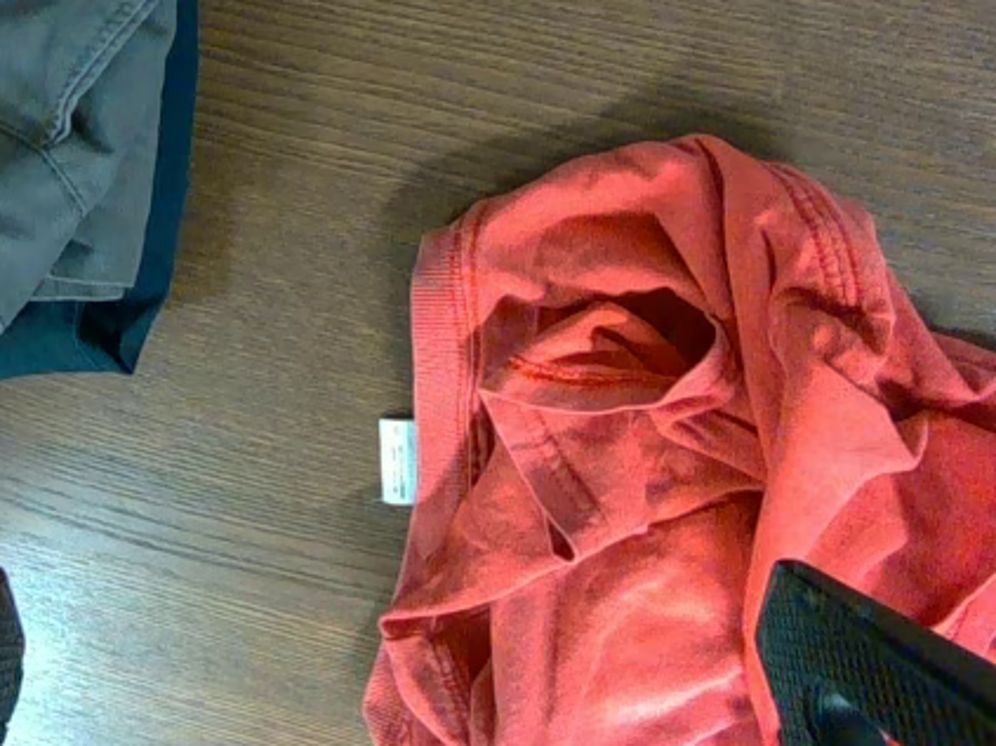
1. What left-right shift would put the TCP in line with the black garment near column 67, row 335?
left by 10.5cm
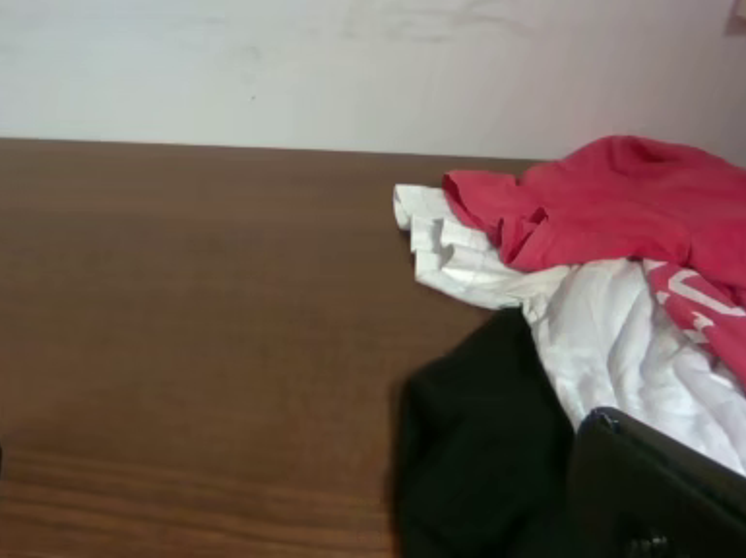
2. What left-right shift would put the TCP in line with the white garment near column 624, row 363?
right by 17.7cm
